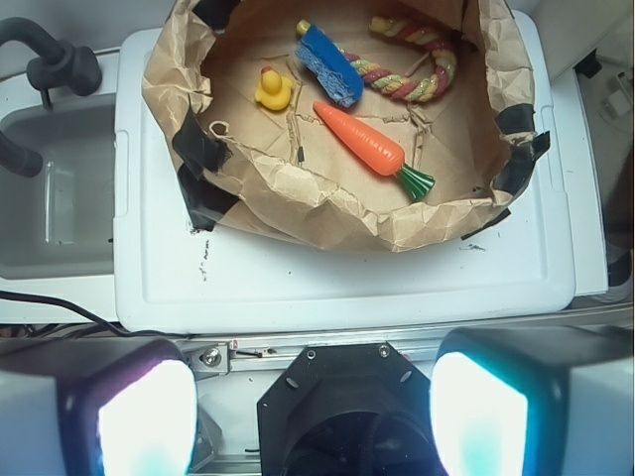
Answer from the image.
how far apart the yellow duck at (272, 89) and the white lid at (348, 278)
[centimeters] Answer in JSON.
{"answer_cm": 17.7}

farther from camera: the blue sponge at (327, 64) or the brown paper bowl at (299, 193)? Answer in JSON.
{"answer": "blue sponge"}

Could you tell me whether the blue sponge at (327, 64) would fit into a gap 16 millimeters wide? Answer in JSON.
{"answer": false}

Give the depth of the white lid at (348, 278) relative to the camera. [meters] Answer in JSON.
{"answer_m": 0.285}

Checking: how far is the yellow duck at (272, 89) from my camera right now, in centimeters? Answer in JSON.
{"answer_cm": 28.1}

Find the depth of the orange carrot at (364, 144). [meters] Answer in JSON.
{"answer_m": 0.278}

